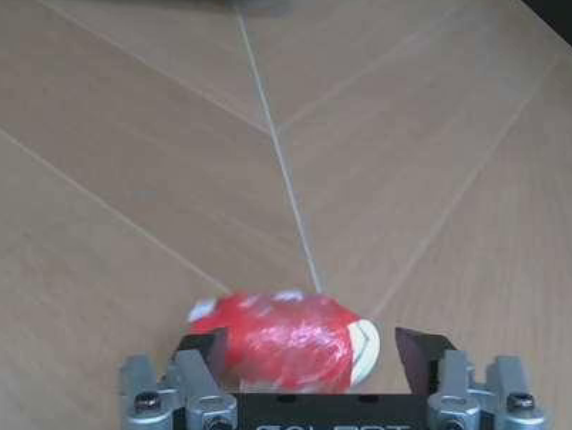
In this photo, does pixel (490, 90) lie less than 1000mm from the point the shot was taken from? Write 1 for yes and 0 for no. 1
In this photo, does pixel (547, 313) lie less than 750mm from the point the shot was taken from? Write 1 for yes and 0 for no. 1
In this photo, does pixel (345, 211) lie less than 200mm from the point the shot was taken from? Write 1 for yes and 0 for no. 0
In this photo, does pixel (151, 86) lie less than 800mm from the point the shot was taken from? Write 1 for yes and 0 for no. 1
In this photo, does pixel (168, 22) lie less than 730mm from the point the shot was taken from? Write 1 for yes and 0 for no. 1
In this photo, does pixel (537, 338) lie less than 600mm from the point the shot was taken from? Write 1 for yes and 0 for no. 1
